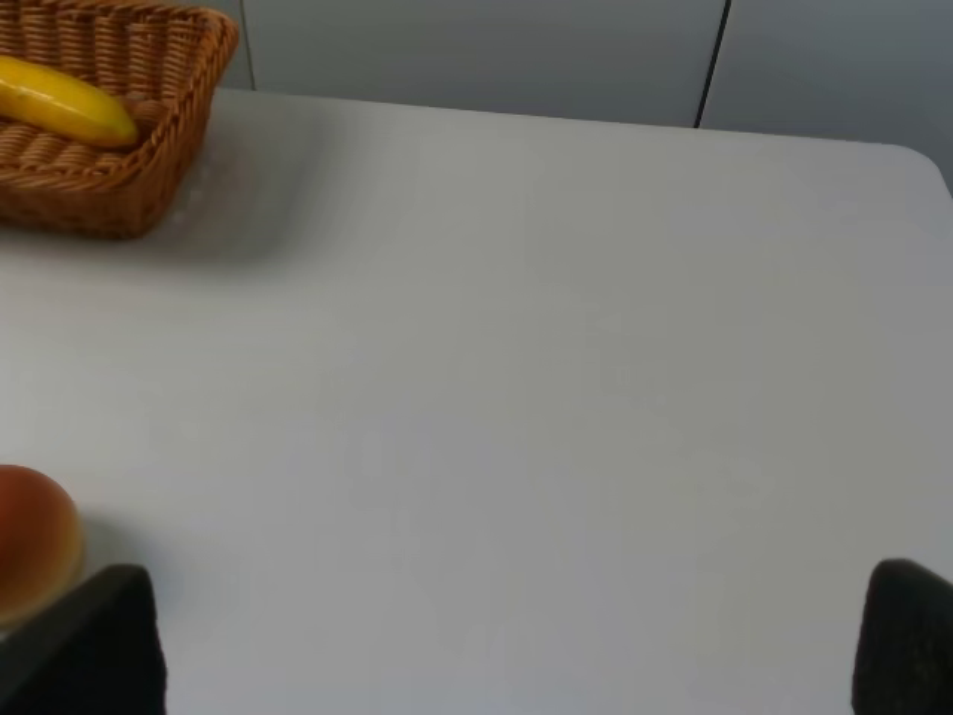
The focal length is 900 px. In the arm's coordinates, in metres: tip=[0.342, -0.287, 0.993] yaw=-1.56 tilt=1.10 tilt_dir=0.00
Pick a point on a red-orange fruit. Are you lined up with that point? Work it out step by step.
Red-orange fruit: at (30, 545)
Where the gripper would land if lowered vertically: below the image
Gap right in the image ≈ -0.160 m
Gap up in the image ≈ 0.119 m
Image right, in the arm's axes = (cos(yaw), sin(yaw)) = (cos(-1.56), sin(-1.56)) = (0.011, -1.000)
Image up, in the arm's axes = (-sin(yaw), cos(yaw)) = (1.000, 0.011)
Move = gap right · image right + gap up · image up = -0.160 · (0.011, -1.000) + 0.119 · (1.000, 0.011) = (0.117, 0.161) m
New position = tip + move = (0.342, -0.287) + (0.117, 0.161) = (0.459, -0.126) m
Distance to move = √(0.117² + 0.161²) = 0.199 m
Lined up (within 0.02 m)? 0.199 ≥ 0.02, so no
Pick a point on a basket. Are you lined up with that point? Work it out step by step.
Basket: at (140, 166)
Where the gripper would land if lowered vertically: below the image
Gap right in the image ≈ -0.166 m
Gap up in the image ≈ 0.341 m
Image right, in the arm's axes = (cos(yaw), sin(yaw)) = (cos(-1.56), sin(-1.56)) = (0.011, -1.000)
Image up, in the arm's axes = (-sin(yaw), cos(yaw)) = (1.000, 0.011)
Move = gap right · image right + gap up · image up = -0.166 · (0.011, -1.000) + 0.341 · (1.000, 0.011) = (0.339, 0.170) m
New position = tip + move = (0.342, -0.287) + (0.339, 0.170) = (0.681, -0.117) m
Distance to move = √(0.339² + 0.170²) = 0.379 m
Lined up (within 0.02 m)? 0.379 ≥ 0.02, so no
